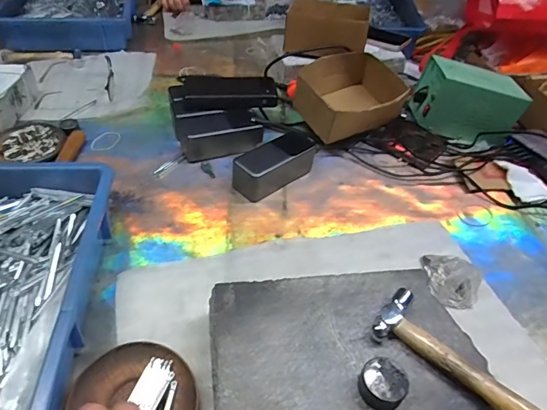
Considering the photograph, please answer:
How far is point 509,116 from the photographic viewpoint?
0.717m

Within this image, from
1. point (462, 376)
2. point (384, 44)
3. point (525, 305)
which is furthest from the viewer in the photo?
point (384, 44)

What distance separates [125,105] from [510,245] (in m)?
0.664

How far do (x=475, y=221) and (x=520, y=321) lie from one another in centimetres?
15.9

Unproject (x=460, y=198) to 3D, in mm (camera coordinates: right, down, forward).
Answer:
(279, -10, 642)

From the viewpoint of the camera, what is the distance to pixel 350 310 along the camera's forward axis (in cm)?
42.0

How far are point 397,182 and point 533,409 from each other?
1.207ft

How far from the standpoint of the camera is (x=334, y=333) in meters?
0.401

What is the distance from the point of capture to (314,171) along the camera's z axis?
0.677 m

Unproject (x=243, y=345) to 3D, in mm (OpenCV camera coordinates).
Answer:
(-28, 129, 384)

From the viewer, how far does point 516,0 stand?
0.785 m

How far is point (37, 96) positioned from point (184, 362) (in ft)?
1.969

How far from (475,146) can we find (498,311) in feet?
1.087

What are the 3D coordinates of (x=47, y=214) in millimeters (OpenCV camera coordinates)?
(-275, 11, 500)

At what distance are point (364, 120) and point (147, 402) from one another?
1.617 ft

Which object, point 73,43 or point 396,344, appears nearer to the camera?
point 396,344

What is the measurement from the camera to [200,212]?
582mm

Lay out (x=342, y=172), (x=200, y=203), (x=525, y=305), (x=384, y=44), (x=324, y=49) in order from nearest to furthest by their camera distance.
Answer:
1. (x=525, y=305)
2. (x=200, y=203)
3. (x=342, y=172)
4. (x=324, y=49)
5. (x=384, y=44)

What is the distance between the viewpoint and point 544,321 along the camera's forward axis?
496mm

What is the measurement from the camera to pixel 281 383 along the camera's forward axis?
362 mm

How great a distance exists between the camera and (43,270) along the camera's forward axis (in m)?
0.450

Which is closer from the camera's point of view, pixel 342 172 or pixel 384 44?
pixel 342 172

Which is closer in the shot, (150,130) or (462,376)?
(462,376)
